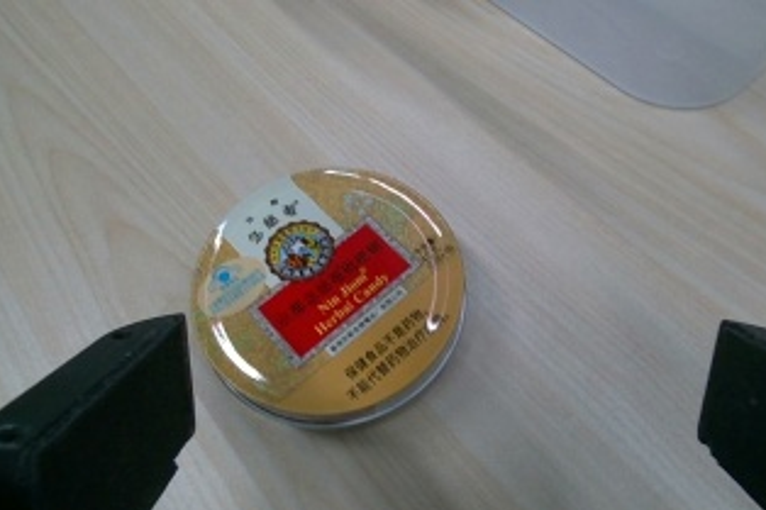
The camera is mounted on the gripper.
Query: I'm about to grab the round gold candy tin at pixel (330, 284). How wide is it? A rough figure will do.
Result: 68 mm
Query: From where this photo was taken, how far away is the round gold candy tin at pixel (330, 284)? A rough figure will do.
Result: 134 mm
